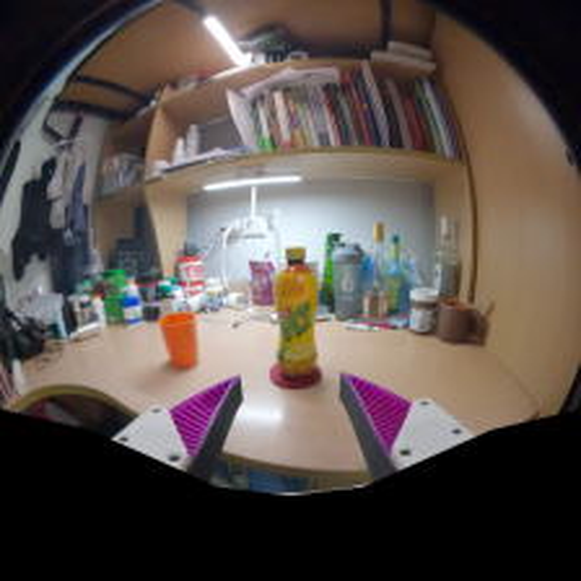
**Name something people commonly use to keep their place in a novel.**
A bookmark

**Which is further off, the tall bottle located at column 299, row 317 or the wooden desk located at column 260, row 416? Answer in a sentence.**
In terms of distance to the camera, between the tall bottle located at column 299, row 317 and the wooden desk located at column 260, row 416 the larger belongs to the tall bottle.

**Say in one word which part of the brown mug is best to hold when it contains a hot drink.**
Handle

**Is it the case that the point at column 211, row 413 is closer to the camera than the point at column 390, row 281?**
yes

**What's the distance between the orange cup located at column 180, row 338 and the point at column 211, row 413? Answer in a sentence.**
The straight-line distance between the orange cup located at column 180, row 338 and the point at column 211, row 413 is 31.2 cm.

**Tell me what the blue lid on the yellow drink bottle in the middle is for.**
The lid is yellow, not blue; it seals the bottle.

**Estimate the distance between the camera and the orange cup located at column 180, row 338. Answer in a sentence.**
The distance between the lens and the orange cup located at column 180, row 338 is 36.7 cm.

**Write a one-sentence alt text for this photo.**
A gripper with purple-lined fingers faces a cluttered desk with assorted bottles and cups beneath a bookshelf.

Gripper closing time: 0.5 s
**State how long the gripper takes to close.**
The gripper takes 0.5 s to close.

